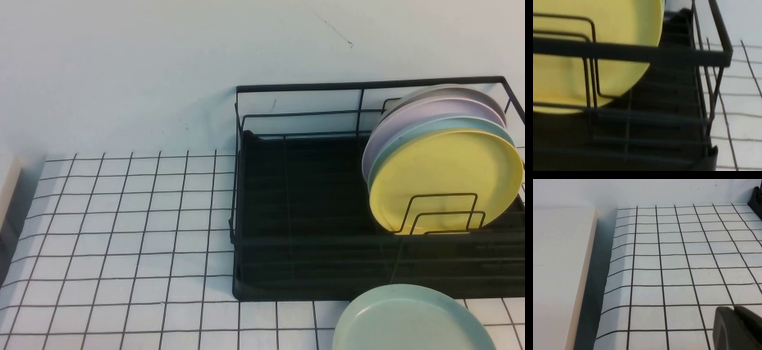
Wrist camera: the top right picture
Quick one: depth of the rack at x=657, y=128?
The depth is 0.399m.
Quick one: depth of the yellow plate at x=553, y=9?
The depth is 0.387m.
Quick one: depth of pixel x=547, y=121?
The depth is 0.398m.
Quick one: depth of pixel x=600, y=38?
The depth is 0.399m.
